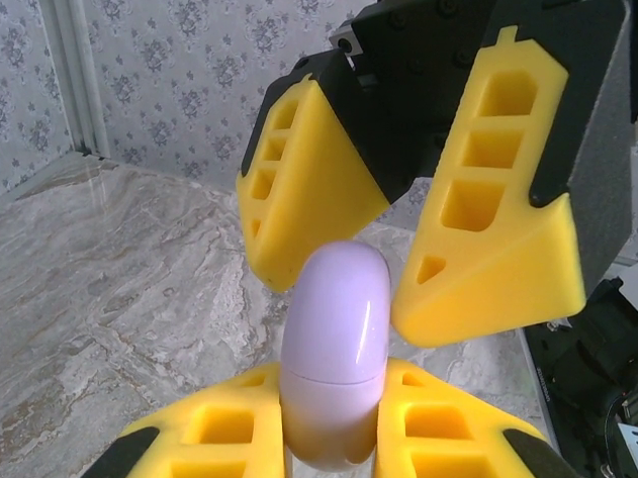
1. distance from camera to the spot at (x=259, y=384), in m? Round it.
0.08
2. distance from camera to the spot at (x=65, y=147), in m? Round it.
0.68
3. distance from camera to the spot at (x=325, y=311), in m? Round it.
0.07
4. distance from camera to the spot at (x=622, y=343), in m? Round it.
0.35
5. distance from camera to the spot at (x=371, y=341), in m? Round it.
0.07
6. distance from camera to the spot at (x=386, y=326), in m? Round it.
0.08
